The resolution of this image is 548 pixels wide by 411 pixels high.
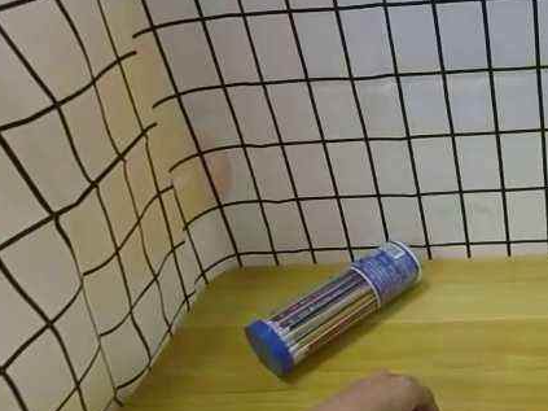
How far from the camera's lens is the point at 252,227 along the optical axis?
86.7cm

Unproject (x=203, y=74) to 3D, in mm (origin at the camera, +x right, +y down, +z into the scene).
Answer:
(-77, -166, 758)

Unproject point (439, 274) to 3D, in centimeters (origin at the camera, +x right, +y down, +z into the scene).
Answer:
(19.9, 9.7, 76.3)

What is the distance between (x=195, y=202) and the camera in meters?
0.829

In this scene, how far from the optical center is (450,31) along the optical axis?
0.633 m

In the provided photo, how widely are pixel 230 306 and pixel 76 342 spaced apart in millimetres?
239

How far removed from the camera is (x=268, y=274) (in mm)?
877

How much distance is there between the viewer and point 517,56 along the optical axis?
2.037ft

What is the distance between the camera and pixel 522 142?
67.7 centimetres

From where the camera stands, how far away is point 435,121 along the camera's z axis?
27.37 inches

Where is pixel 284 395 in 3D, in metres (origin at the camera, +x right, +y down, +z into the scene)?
(0.013, 0.213, 0.676)

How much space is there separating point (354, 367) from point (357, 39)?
0.387m

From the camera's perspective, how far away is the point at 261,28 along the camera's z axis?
0.703m

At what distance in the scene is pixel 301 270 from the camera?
867mm
